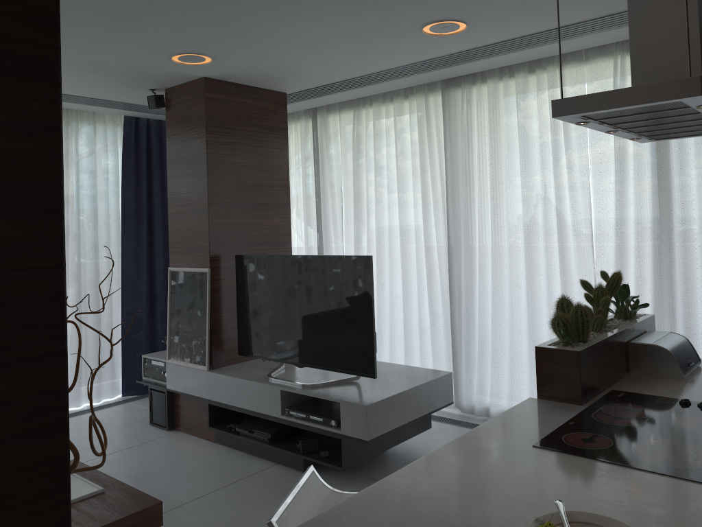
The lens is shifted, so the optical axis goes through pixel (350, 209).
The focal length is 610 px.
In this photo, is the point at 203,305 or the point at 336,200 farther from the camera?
the point at 336,200

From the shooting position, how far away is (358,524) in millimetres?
1422

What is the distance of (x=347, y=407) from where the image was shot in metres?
3.32

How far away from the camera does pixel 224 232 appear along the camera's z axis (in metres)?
4.33

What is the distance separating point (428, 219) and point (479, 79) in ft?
3.75

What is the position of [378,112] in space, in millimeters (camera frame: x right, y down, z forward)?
(229, -817, 5129)

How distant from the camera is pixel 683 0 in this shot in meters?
2.30

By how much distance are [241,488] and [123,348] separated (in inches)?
99.6

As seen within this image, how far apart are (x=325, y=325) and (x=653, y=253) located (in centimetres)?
207

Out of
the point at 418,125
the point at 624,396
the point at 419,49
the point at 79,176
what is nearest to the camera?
the point at 624,396

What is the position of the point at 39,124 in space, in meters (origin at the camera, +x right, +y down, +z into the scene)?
(-0.15, -0.04, 0.29)

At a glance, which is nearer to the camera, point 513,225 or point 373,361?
point 373,361

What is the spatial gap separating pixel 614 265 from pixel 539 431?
2.22 m

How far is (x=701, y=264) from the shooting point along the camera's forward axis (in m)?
3.57

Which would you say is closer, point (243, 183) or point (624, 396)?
point (624, 396)

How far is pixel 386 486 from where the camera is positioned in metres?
1.62

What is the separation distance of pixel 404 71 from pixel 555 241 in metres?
1.58

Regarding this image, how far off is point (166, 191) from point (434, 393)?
3.37 m

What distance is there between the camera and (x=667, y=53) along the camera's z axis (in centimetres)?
233

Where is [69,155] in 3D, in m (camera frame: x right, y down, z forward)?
(-2.40, -0.46, 5.17)

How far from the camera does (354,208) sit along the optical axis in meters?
5.25

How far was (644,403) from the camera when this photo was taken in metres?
2.25

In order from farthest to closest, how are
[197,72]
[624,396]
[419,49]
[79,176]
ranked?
[79,176] → [197,72] → [419,49] → [624,396]
